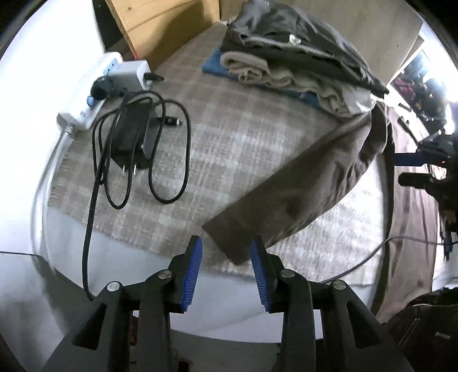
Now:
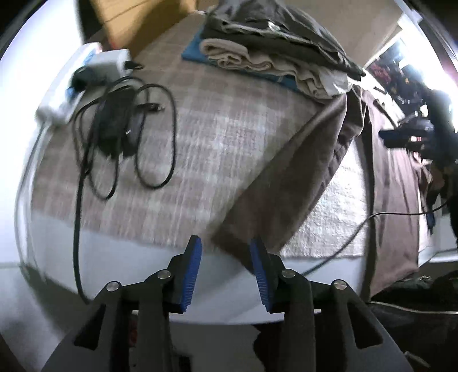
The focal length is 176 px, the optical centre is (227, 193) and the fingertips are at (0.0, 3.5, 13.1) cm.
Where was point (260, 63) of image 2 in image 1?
[281, 79]
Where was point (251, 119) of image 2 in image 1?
[269, 137]
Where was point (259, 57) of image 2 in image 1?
[280, 72]
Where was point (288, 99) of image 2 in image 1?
[309, 117]
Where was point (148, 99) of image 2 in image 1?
[165, 113]
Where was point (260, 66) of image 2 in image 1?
[281, 82]
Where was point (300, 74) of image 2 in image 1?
[322, 90]
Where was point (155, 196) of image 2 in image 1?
[165, 210]
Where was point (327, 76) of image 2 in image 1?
[349, 93]
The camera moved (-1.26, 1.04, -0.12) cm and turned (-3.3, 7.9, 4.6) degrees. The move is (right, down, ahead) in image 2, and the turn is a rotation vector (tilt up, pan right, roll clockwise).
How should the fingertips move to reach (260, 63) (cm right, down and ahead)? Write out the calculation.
Match in image 1: (281, 79)
Lens distortion: too large to triangulate
Estimated depth ≈ 19.3 cm
Right of the camera ≈ 4.6 cm
Down from the camera ≈ -18.1 cm
Offset = (right, down, depth) − fingertips = (4.6, -18.1, 19.3) − (0.0, 3.5, 13.1) = (4.6, -21.6, 6.2) cm
Between the fingers? no
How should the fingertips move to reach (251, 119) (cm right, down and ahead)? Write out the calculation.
Match in image 1: (269, 137)
Lens distortion: small
Corrected for the turn = (269, 137) rotated by (3.3, -7.9, -4.6) degrees = (240, 125)
Parallax in x = 240 − 251 = -11 px
Pixels from centre = 240 − 227 = 13 px
Depth = (focal length × move right − pixels from centre × move ahead) ÷ parallax = (176 × (-1.26) − 13 × (-0.12)) ÷ (-11) = (-221.76 − (-1.56)) ÷ (-11) = -220.2 ÷ (-11) = 20.0 cm
Right of the camera ≈ 2.9 cm
Down from the camera ≈ -9.1 cm
Offset = (right, down, depth) − fingertips = (2.9, -9.1, 20.0) − (0.0, 3.5, 13.1) = (2.9, -12.6, 6.9) cm
Between the fingers? no
